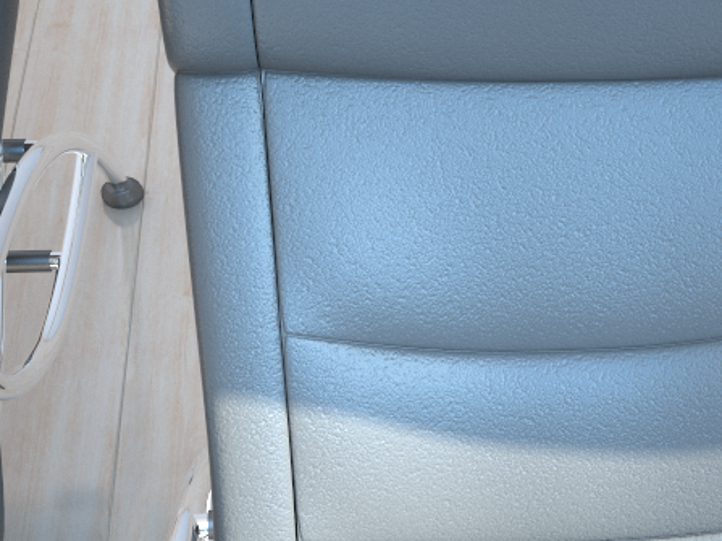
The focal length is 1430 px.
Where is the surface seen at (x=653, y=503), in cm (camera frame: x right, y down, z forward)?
(29, 23, 139)

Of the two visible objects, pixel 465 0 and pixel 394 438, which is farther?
pixel 394 438

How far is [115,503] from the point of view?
2.17 m

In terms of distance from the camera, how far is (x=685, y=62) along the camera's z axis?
1308mm

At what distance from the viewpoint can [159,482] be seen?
219cm

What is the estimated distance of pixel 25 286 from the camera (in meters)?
2.47

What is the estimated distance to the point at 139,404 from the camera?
229cm

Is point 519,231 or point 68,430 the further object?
point 68,430

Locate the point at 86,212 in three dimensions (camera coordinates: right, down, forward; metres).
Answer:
(-0.40, -0.08, 2.16)

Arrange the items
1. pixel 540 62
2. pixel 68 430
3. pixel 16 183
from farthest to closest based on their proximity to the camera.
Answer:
pixel 68 430 > pixel 16 183 > pixel 540 62

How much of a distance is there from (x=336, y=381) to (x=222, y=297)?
0.13m

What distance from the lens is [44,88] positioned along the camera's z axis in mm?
2820

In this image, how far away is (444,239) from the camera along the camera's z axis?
4.40 ft

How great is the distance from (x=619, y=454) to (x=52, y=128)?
165 cm

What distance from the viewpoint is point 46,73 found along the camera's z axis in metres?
2.85

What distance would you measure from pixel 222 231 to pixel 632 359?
41 centimetres

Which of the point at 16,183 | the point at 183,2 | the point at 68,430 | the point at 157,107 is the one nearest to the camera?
the point at 183,2

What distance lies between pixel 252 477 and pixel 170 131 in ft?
4.91

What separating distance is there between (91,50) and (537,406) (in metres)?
1.77

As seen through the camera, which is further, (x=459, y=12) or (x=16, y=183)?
(x=16, y=183)

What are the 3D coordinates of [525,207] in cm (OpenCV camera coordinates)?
(16, -6, 134)

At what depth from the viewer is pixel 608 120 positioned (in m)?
1.34

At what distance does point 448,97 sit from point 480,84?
3cm
